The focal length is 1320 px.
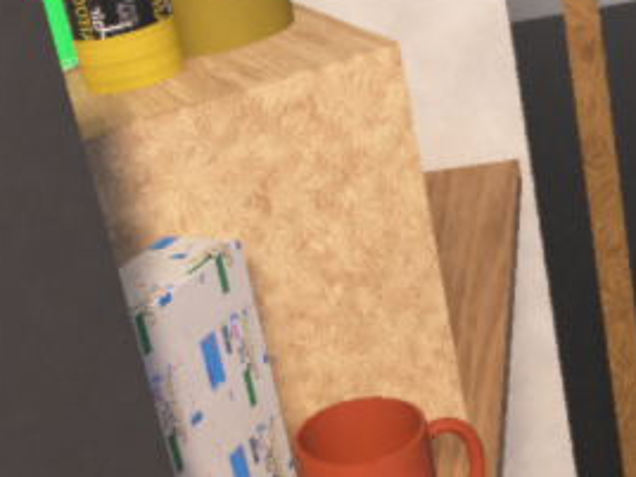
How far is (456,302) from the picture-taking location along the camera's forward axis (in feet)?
3.935

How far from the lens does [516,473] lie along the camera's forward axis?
5.477ft

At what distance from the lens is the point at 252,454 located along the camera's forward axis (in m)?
0.861

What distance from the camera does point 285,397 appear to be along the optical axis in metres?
0.943

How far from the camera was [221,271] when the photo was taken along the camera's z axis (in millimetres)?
826

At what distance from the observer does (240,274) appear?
2.764ft

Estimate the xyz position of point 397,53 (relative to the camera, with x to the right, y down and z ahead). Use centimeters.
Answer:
(5.1, -12.2, 89.5)

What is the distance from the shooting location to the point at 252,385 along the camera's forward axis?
33.77 inches

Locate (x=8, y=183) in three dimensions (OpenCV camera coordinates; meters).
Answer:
(-0.151, -0.027, 0.637)

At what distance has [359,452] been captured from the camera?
0.865 m

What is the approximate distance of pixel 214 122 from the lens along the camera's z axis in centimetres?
86.6
